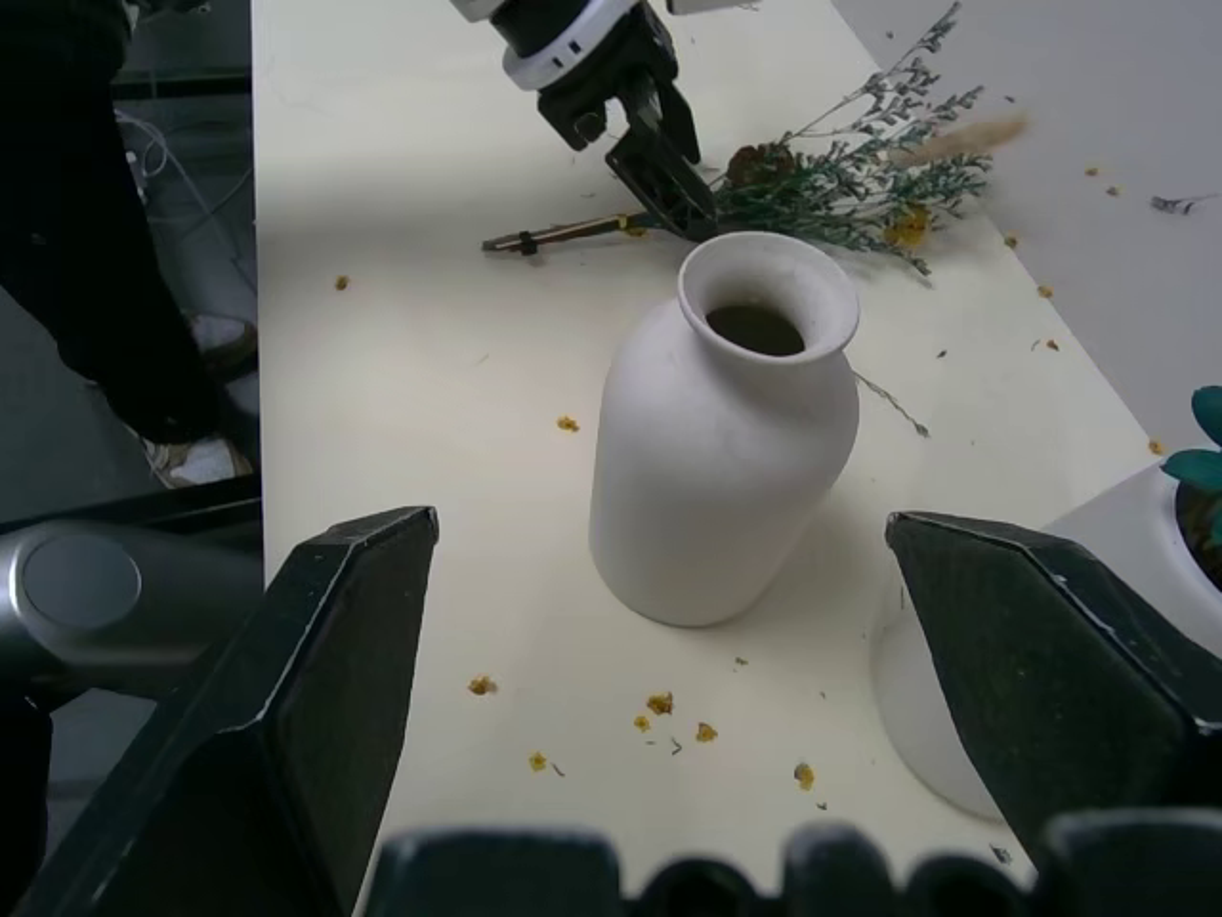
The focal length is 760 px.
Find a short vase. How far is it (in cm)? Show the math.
Position in the image: (736, 459)
Edges: (613, 360), (825, 492)
Apparent size = sqrt((825 - 613)^2 + (492 - 360)^2) = 250 px
True size ≈ 7.1 cm
Depth = focal length * true size / apparent size = 760 * 7.1 / 250 = 21.6 cm
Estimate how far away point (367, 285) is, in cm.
35.5
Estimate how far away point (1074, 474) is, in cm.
34.2
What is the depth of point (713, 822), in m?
0.252
